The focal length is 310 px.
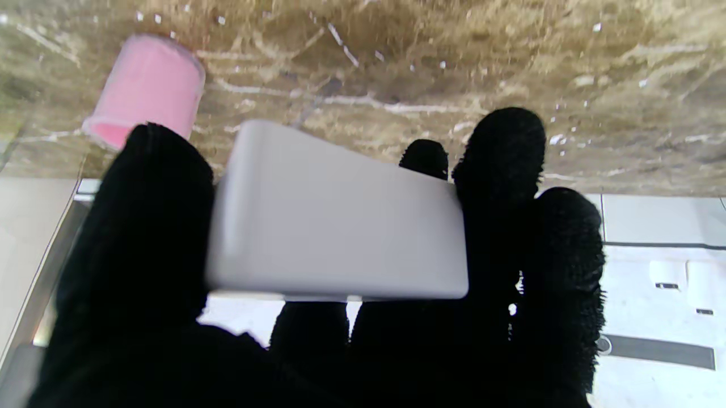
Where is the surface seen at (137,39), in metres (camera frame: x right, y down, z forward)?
(-0.174, -0.128, 0.231)

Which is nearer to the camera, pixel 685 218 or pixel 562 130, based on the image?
pixel 562 130

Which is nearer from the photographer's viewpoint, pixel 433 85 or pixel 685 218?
pixel 433 85

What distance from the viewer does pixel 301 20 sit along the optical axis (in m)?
0.210

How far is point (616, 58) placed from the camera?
0.713 feet

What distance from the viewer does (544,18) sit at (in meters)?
0.193

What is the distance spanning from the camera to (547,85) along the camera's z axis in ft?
0.822

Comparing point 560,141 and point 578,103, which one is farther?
point 560,141

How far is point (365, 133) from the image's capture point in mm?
353

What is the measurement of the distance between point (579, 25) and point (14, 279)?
1073 mm

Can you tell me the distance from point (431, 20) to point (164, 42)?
200 millimetres

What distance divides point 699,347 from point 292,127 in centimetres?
71.7

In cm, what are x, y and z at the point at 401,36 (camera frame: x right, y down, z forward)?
(2.4, -12.0, 21.6)

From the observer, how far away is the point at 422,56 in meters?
0.233

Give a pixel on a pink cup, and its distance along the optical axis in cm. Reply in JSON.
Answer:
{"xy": [145, 88], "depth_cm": 22.0}

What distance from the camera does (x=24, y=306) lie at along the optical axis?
2.112 ft

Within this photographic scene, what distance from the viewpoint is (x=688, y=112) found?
0.266 m

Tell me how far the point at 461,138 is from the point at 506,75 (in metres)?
0.105
